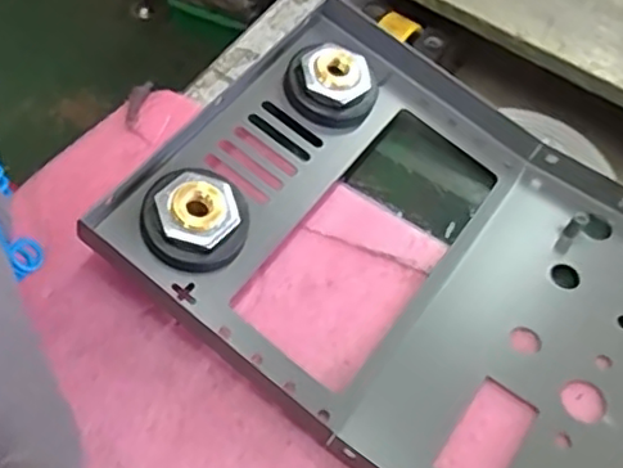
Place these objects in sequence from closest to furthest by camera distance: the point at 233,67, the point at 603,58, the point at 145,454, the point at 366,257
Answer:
the point at 145,454
the point at 366,257
the point at 233,67
the point at 603,58

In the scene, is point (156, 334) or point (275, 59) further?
point (275, 59)

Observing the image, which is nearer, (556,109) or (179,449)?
(179,449)

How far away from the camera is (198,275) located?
0.851ft

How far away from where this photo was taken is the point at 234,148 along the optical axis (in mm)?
287

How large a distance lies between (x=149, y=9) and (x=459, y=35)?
1.110 meters

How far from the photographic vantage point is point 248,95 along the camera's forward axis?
0.300 m

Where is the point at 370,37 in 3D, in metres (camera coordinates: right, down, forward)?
(0.025, -0.084, 0.322)

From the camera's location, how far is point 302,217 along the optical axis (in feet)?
0.950

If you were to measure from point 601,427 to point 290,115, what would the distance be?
6.20 inches

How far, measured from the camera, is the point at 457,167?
1.050 feet

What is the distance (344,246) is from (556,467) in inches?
4.05

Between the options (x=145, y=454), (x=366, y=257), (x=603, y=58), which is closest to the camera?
(x=145, y=454)

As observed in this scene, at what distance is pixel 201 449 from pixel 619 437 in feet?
0.452

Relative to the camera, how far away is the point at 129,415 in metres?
0.245

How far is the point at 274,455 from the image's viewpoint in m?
0.248

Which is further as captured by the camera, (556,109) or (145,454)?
(556,109)

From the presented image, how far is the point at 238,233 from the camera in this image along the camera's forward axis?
0.856ft

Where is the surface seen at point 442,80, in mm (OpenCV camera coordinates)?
(54, -64, 317)

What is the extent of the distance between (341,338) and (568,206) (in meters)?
0.119

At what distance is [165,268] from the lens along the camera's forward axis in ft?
0.845

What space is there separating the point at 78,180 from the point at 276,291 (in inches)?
3.64

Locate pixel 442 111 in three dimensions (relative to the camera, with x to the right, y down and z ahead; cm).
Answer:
(5.5, -5.3, 32.6)
